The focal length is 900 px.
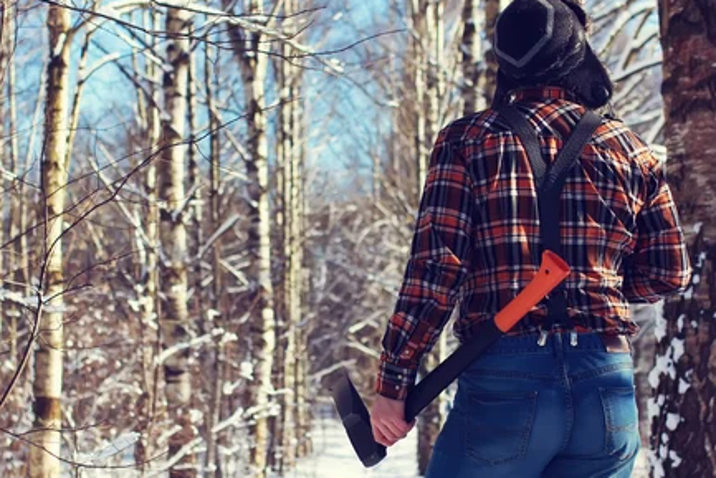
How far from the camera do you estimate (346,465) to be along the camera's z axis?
1815 centimetres

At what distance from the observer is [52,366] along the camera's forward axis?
16.8 feet

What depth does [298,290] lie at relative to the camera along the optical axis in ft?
59.0

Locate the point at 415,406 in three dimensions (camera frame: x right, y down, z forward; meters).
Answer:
(0.13, 0.36, 1.97)

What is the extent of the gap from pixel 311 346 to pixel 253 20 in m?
26.1

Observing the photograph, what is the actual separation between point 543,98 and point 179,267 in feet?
21.1

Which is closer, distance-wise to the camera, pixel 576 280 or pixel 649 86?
pixel 576 280

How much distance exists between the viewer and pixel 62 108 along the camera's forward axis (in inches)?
205

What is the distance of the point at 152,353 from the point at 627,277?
20.3 ft

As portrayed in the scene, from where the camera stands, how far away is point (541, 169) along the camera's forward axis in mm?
1998

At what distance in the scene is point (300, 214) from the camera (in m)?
19.0

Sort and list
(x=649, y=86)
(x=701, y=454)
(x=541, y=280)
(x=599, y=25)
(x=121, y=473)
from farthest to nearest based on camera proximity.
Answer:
(x=649, y=86), (x=121, y=473), (x=599, y=25), (x=701, y=454), (x=541, y=280)

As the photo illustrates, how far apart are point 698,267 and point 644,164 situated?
1172 millimetres

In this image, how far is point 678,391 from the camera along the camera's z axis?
3176 millimetres

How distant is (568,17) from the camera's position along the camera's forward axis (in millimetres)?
2101

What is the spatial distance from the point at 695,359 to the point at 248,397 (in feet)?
30.7

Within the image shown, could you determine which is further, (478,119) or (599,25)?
(599,25)

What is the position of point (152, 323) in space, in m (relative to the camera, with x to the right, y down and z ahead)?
(-1.85, 0.76, 8.12)

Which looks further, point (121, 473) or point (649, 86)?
point (649, 86)

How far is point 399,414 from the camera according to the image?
1.97 m

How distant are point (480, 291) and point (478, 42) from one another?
8.21m

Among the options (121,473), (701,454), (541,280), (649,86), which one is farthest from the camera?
(649,86)

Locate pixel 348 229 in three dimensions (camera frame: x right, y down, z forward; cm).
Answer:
(-40, -40, 3625)
